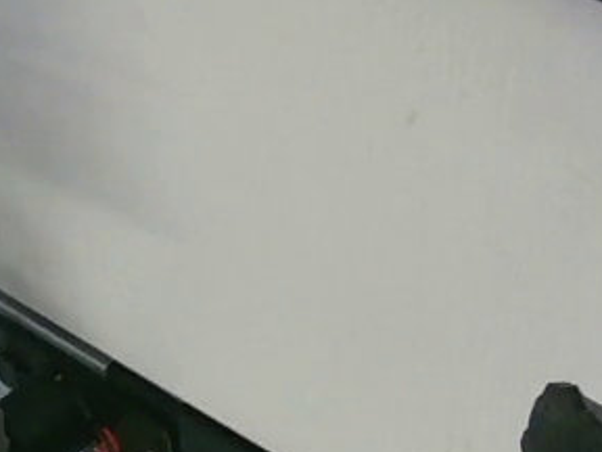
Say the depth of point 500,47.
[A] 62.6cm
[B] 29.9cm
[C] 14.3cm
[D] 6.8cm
[B] 29.9cm
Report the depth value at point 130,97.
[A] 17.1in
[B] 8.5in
[A] 17.1in
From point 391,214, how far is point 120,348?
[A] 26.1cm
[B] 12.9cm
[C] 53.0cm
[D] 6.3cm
[A] 26.1cm
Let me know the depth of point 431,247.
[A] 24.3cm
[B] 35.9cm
[B] 35.9cm
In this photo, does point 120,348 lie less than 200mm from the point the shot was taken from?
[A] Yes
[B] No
[B] No
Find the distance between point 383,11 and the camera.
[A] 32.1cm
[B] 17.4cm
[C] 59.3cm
[A] 32.1cm
